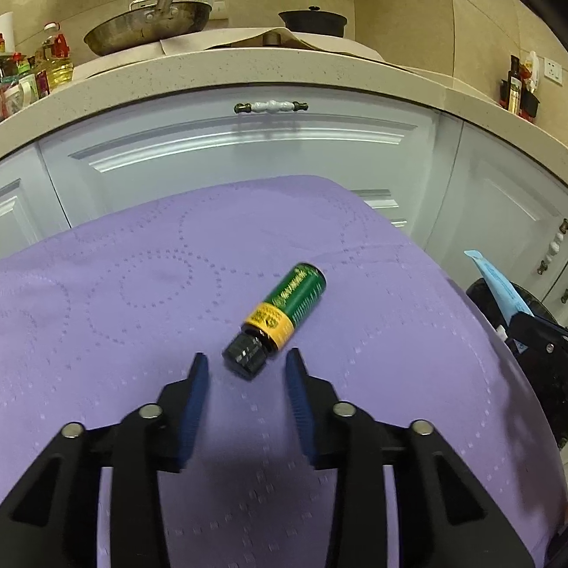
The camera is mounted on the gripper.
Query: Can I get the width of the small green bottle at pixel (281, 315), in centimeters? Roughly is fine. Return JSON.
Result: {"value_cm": 2}
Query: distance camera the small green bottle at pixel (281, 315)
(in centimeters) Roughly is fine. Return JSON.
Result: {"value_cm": 13}
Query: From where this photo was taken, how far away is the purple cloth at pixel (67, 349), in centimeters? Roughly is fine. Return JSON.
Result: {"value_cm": 15}
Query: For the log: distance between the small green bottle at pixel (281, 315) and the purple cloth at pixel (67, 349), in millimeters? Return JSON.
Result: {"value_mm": 143}
